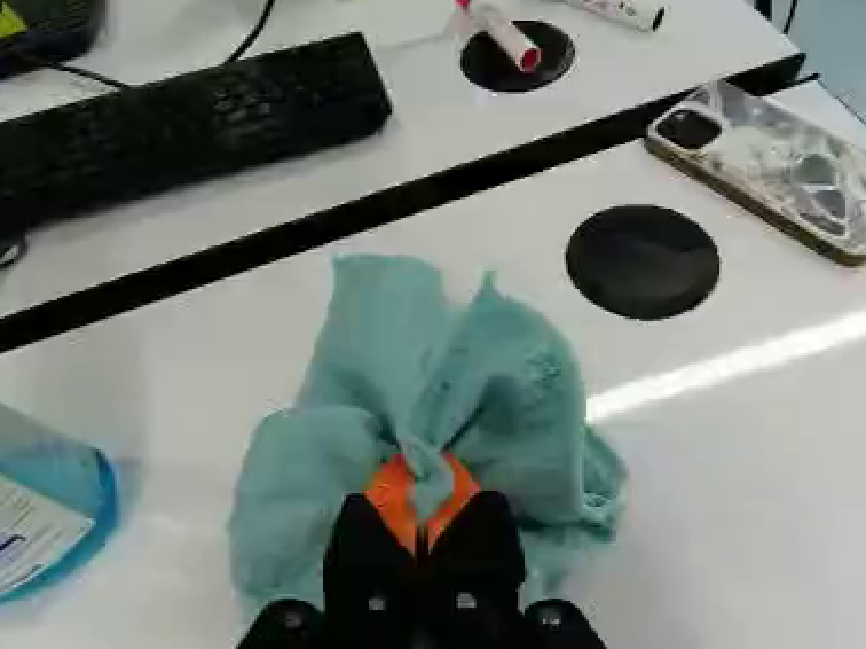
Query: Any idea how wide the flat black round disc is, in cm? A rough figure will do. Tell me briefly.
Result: Best guess: 9 cm.
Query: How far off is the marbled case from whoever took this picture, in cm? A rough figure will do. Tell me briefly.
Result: Maybe 34 cm.
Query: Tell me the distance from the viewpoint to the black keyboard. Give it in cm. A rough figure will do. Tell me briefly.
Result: The depth is 41 cm.
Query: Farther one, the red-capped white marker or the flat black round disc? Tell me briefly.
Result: Looks like the red-capped white marker.
